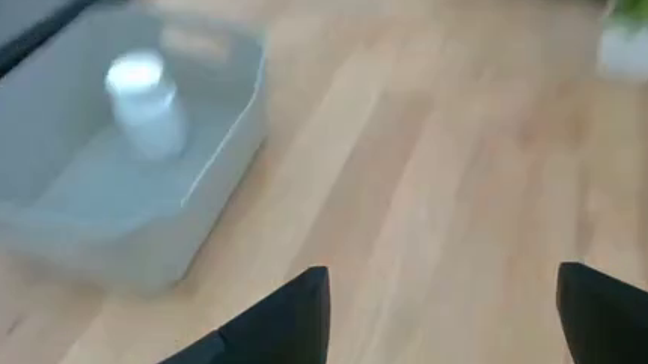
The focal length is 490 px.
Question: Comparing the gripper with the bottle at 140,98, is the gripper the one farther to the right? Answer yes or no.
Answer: yes

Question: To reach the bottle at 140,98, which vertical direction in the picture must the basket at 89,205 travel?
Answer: up

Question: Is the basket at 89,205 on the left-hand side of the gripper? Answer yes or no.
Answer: yes

